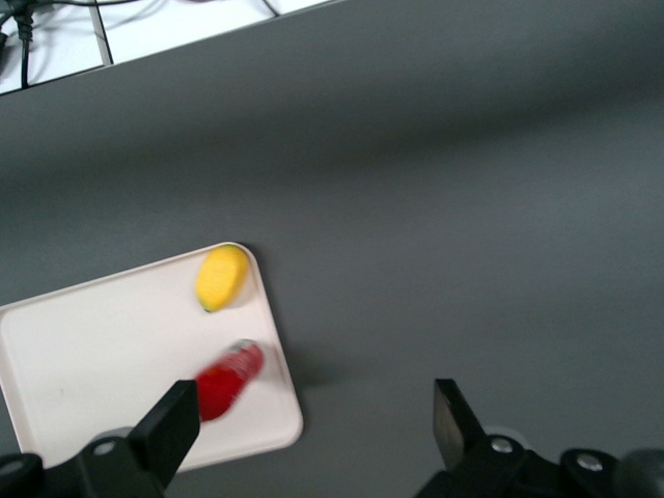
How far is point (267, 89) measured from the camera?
48.3 cm

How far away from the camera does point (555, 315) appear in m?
0.472

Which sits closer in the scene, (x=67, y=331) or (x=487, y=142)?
(x=487, y=142)

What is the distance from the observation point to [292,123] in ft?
1.583

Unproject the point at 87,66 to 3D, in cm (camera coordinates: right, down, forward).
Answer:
(-32.7, -24.0, 52.0)

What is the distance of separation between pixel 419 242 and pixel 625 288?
0.247 meters

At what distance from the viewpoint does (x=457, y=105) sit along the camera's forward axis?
46.9 centimetres

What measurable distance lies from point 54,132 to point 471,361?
0.594 m

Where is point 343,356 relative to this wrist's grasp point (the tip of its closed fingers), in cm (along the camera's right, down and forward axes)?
(1.9, 7.8, 33.6)

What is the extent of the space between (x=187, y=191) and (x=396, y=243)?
26.6 centimetres

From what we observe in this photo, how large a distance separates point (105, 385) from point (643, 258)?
679 millimetres

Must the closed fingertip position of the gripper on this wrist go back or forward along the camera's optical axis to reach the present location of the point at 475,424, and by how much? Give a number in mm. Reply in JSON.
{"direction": "back", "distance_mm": 49}

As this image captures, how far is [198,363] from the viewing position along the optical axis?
50.2cm

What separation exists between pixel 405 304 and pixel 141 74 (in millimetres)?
432

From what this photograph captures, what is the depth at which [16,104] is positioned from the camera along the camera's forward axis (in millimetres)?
504

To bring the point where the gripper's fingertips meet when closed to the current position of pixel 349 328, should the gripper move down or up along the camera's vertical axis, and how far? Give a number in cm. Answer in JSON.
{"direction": "down", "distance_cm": 4.3}

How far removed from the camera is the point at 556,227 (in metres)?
0.468

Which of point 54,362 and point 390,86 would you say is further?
point 54,362

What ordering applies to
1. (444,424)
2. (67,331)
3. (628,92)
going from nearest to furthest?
(444,424), (628,92), (67,331)

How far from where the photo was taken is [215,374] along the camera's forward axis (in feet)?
1.272

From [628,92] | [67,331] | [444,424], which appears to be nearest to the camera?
[444,424]

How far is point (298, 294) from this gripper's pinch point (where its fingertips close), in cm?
33.8

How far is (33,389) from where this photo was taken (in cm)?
51.7

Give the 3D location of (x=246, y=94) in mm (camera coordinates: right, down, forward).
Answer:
(-110, -188, 484)

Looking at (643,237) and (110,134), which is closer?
(643,237)

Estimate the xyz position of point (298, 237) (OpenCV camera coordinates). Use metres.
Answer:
(-0.047, -0.015, 0.488)

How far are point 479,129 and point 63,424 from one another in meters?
0.644
